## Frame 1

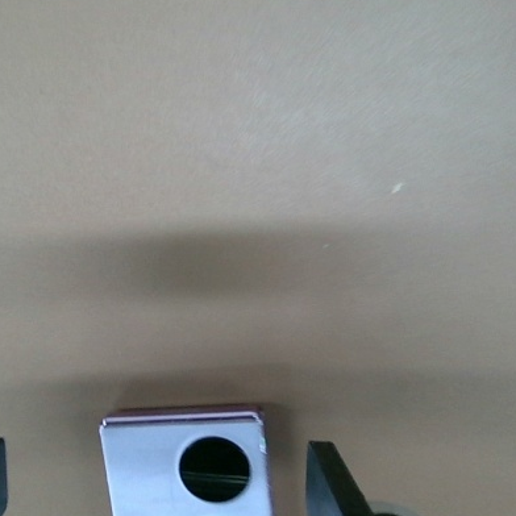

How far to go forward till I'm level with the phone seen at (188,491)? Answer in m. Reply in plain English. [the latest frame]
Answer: 0.052 metres along the approach axis.
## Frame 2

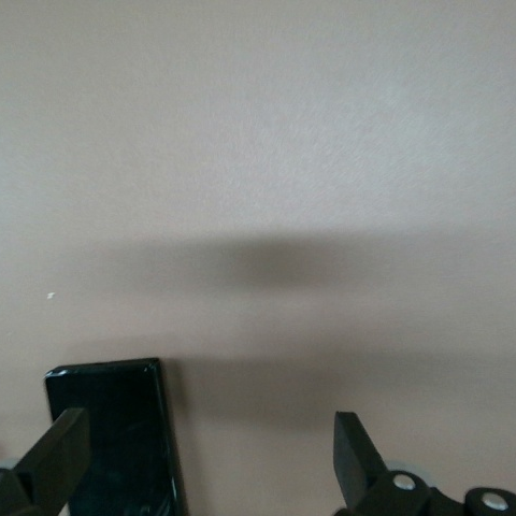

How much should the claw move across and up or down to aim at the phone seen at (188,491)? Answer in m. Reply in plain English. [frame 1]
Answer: Roughly 0.010 metres right and 0.043 metres down.
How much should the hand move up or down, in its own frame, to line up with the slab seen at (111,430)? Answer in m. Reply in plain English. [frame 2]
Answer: It's 0.044 metres down.
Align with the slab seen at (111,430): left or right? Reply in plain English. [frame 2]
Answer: I'm going with left.
